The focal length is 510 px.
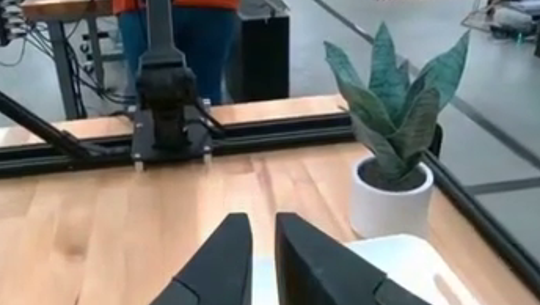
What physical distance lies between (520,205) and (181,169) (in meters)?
1.795

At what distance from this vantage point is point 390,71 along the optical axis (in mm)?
578

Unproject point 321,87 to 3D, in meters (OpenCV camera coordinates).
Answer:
(0.298, -0.395, 3.124)

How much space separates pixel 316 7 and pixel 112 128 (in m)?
4.120

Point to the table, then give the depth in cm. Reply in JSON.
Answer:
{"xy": [82, 216], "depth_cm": 66.9}

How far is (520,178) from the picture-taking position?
2.328 metres

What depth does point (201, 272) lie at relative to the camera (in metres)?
0.076

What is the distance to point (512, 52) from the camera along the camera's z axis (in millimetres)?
3731

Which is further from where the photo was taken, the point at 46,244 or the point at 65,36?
the point at 65,36

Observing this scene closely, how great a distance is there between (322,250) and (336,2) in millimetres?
5048

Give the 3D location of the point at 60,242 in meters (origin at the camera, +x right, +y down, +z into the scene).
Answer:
(-0.265, 0.114, 0.620)

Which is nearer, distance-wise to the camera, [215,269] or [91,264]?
[215,269]

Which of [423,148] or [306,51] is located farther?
[306,51]

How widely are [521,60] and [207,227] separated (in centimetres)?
351.9

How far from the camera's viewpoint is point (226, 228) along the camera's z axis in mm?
96

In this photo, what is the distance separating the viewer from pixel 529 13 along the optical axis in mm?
3906

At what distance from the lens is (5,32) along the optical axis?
1.878 metres

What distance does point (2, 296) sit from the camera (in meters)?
0.539
